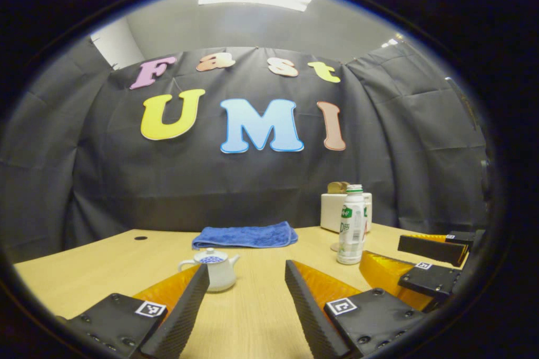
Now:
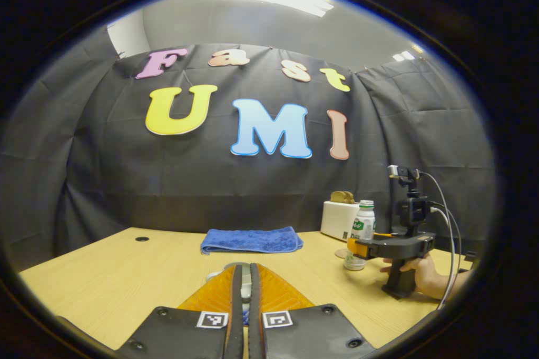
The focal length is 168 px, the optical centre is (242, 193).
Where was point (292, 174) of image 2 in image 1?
[285, 168]
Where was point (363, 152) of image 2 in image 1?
[361, 142]
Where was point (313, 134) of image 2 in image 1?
[304, 127]
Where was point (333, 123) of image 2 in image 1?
[325, 115]
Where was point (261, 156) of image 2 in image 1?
[251, 152]
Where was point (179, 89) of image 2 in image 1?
[170, 96]
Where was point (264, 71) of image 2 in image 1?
[251, 71]
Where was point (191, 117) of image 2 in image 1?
[182, 121]
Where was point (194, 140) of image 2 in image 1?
[186, 143]
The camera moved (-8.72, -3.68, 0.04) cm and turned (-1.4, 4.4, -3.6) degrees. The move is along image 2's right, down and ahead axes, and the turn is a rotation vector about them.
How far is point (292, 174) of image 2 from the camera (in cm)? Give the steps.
Same point in image 1: (285, 168)
Lens distortion: small
Without the rotation = (285, 168) rotated by (1.4, -4.4, 3.6) degrees = (273, 167)
Disparity in x = 273 − 292 = -19 px
Pixels from centre = 273 − 242 = 31 px
Depth = (focal length × move right − pixels from centre × move ahead) ÷ disparity = (168 × (-8.72) − 31 × 0.04) ÷ (-19) = (-1464.96 − 1.24) ÷ (-19) = -1466.2 ÷ (-19) = 77.2 cm
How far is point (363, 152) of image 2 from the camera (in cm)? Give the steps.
Same point in image 1: (361, 142)
Lens distortion: too large to triangulate
Depth by eye ≈ 80.3 cm
